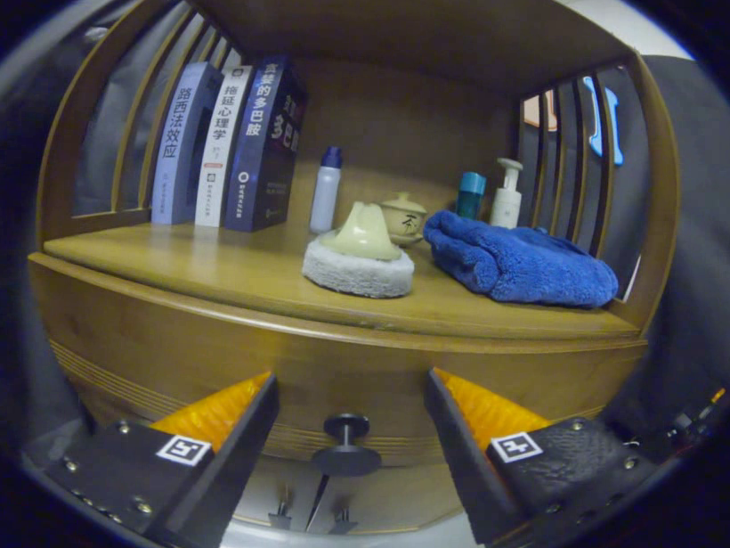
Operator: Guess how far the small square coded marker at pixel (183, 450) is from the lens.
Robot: 6.0 cm
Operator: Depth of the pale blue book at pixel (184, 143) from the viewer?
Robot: 25.7 cm
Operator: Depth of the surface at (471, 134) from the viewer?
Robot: 43.9 cm
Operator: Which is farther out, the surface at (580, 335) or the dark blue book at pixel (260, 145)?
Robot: The dark blue book at pixel (260, 145)
